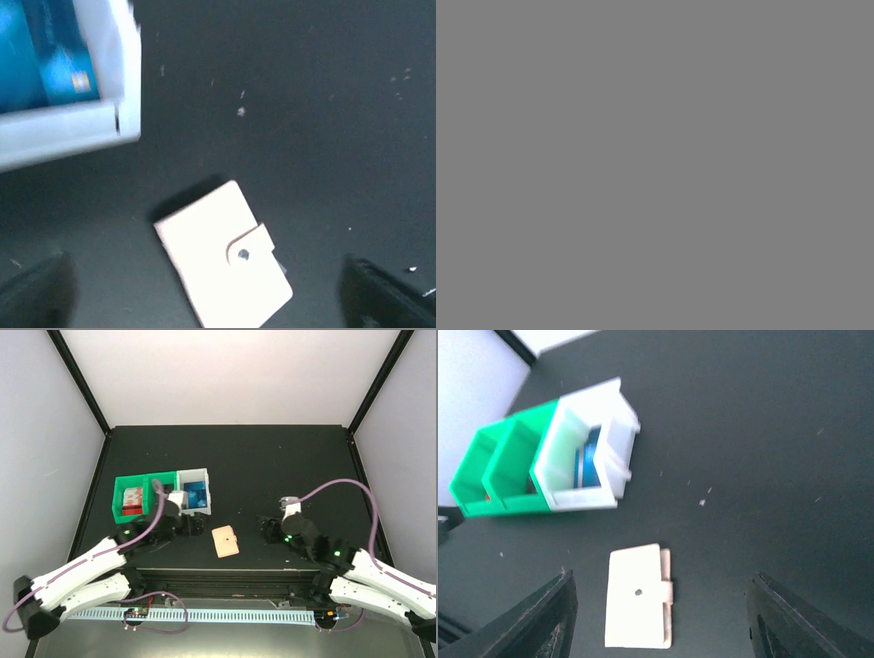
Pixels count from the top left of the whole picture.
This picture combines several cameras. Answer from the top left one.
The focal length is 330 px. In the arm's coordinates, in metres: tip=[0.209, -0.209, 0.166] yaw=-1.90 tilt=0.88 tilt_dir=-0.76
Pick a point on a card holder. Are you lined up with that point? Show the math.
Card holder: pixel (226, 288)
Going straight down, the gripper lands at: (109, 273)
Gap right in the image ≈ 0.087 m
Gap up in the image ≈ -0.010 m
Image right, in the arm's axes = (cos(yaw), sin(yaw)) = (cos(-1.90), sin(-1.90)) = (-0.323, -0.946)
Image up, in the arm's axes = (-sin(yaw), cos(yaw)) = (0.946, -0.323)
Move = gap right × image right + gap up × image up = 0.087 × (-0.323, -0.946) + (-0.010) × (0.946, -0.323) = (-0.038, -0.079) m
New position = tip + move = (0.209, -0.209) + (-0.038, -0.079) = (0.171, -0.288) m
Distance to move = √((-0.038)² + (-0.079)²) = 0.088 m
Lined up (within 0.02 m)? 0.088 ≥ 0.02, so no
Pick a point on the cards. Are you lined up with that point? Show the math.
Cards: pixel (14, 51)
Going straight down, the gripper lands at: (109, 273)
Gap right in the image ≈ -0.083 m
Gap up in the image ≈ 0.140 m
Image right, in the arm's axes = (cos(yaw), sin(yaw)) = (cos(-1.90), sin(-1.90)) = (-0.323, -0.946)
Image up, in the arm's axes = (-sin(yaw), cos(yaw)) = (0.946, -0.323)
Move = gap right × image right + gap up × image up = -0.083 × (-0.323, -0.946) + 0.140 × (0.946, -0.323) = (0.159, 0.033) m
New position = tip + move = (0.209, -0.209) + (0.159, 0.033) = (0.368, -0.176) m
Distance to move = √(0.159² + 0.033²) = 0.162 m
Lined up (within 0.02 m)? 0.162 ≥ 0.02, so no
